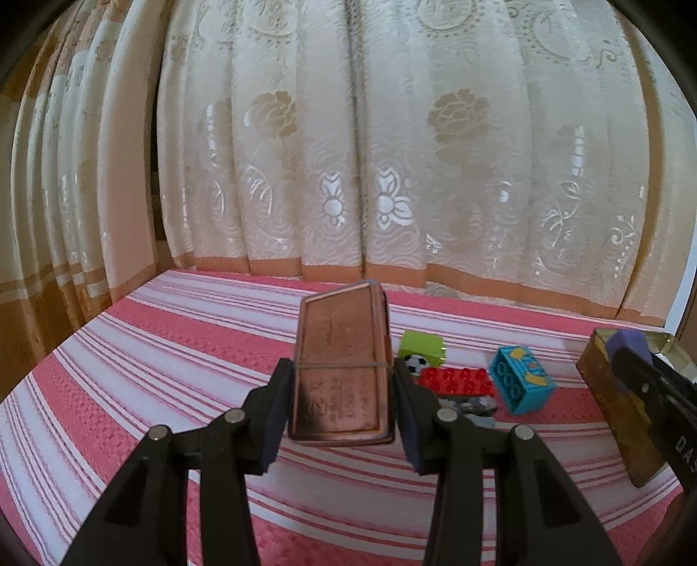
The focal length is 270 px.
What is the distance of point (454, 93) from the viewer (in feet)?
0.839

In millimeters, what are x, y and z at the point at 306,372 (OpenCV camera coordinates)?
(-15, 32, 110)

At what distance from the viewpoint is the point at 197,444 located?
2.58 inches

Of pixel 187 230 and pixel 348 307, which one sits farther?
pixel 187 230

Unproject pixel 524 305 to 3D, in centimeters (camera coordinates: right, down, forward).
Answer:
(29.8, 1.3, 36.0)

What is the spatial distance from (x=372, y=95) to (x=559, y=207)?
30.2 centimetres

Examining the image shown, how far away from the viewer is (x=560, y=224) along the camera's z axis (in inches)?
11.15

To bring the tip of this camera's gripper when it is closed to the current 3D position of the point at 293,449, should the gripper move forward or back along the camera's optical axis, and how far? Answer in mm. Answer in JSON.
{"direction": "forward", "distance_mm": 35}

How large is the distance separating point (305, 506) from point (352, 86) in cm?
41.6

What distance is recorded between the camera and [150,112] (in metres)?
0.311

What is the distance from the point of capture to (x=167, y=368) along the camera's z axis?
22.5cm

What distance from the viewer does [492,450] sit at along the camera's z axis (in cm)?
6.2

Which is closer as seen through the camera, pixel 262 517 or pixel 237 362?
pixel 262 517

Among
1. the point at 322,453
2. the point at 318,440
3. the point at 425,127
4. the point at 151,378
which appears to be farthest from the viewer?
the point at 425,127

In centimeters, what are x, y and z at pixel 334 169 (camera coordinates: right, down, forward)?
(-0.8, -16.5, 31.5)

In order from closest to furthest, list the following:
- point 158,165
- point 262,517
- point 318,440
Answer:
point 318,440 < point 262,517 < point 158,165

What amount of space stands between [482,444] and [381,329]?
0.206ft

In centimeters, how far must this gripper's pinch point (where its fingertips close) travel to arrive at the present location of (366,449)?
8.3

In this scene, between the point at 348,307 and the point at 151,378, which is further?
the point at 151,378

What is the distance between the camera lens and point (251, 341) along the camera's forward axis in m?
0.276

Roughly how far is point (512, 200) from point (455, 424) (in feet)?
1.089

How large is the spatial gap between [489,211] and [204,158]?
431 mm

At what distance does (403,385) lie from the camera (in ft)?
0.312

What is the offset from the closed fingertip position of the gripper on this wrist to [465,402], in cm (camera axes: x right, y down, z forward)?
(9.2, 4.2, 4.0)

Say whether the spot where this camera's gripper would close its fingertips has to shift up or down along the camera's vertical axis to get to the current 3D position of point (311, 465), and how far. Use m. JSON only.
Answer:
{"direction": "down", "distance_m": 0.078}

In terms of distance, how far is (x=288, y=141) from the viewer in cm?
32.3

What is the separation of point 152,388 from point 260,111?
0.377 m
